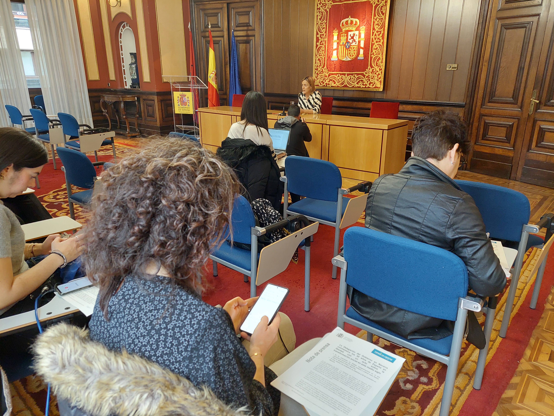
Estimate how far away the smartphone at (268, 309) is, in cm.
107.3
